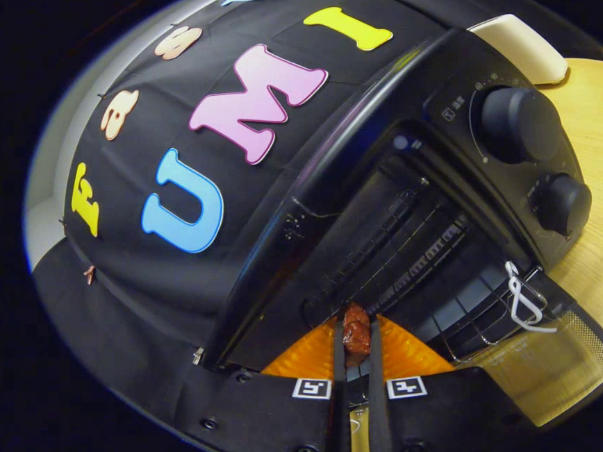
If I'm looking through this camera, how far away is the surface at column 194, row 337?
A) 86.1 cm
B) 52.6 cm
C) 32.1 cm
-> A
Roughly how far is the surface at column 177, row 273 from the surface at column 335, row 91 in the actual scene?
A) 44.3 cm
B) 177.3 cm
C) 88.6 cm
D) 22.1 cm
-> C
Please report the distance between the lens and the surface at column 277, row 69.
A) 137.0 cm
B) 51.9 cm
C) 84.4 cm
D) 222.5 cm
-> B
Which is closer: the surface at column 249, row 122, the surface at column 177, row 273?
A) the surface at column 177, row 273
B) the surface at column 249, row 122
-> B
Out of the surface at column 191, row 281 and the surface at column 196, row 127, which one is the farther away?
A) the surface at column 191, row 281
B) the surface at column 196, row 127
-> A
